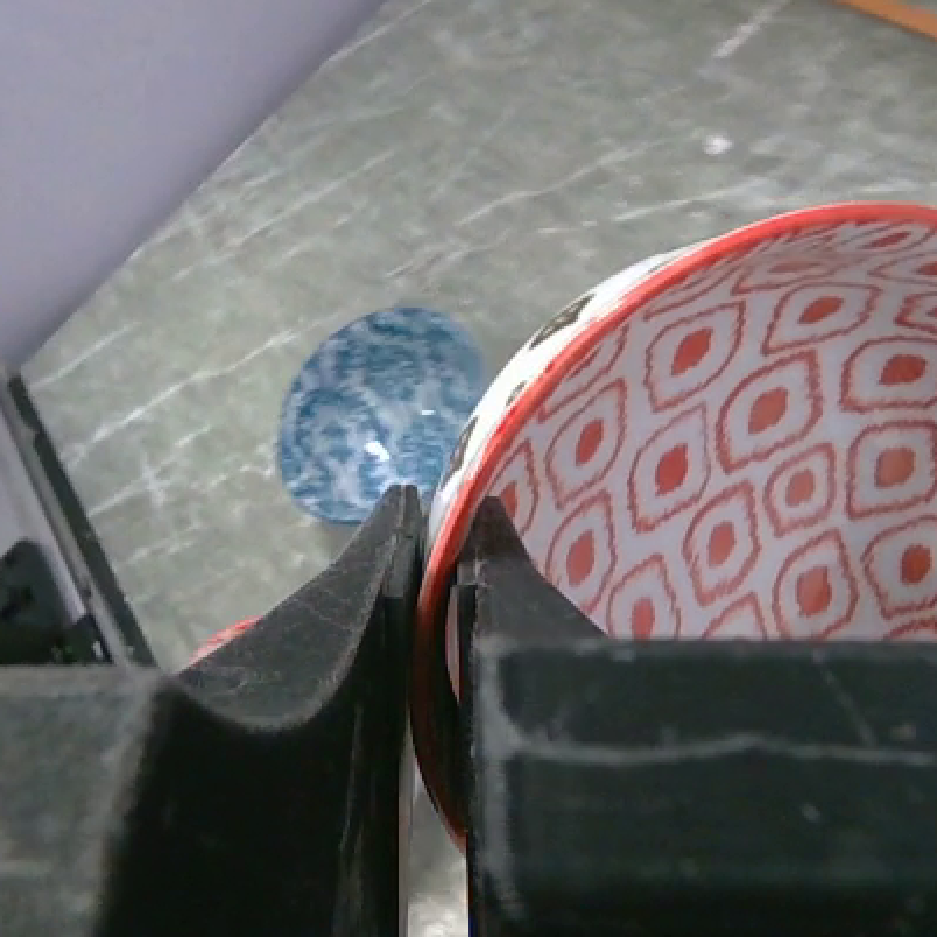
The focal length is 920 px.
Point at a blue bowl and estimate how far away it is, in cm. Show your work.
Location: (378, 406)
Edge pixels: (320, 518), (427, 311)
Span in pixels = √((427 - 320)² + (518 - 311)²) = 233 px
Actual span ≈ 11.9 cm
Distance = focal length · actual span / span in pixels = 920 · 11.9 / 233 = 47.0 cm
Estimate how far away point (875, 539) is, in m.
0.17
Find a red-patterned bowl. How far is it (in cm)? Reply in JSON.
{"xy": [828, 423], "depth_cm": 16.8}
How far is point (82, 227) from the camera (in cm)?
69.9
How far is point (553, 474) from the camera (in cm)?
15.2
